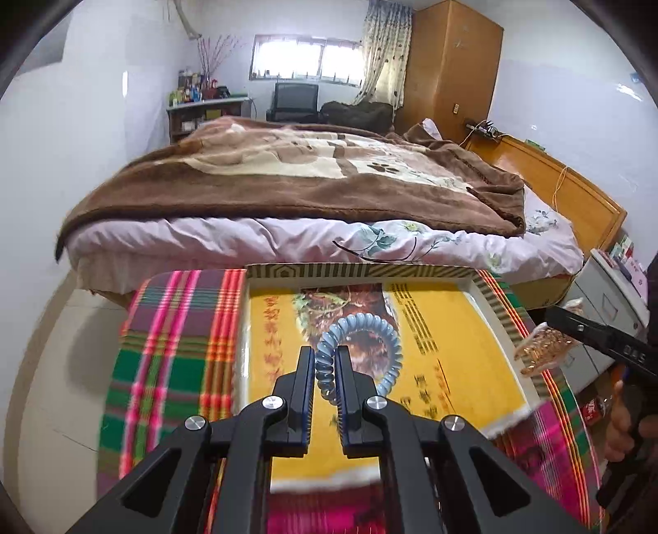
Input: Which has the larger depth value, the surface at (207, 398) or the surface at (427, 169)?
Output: The more distant is the surface at (427, 169).
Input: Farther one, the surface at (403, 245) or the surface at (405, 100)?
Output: I think the surface at (405, 100).
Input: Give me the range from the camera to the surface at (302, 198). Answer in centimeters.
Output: Looks like 59.0cm.
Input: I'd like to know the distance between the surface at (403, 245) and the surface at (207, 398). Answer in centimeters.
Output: It's about 47.4cm.
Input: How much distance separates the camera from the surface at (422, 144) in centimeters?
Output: 154.4cm from the camera.
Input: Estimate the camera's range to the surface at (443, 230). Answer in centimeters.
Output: I'd estimate 65.0cm.
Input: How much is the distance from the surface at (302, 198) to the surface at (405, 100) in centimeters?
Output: approx 224.6cm
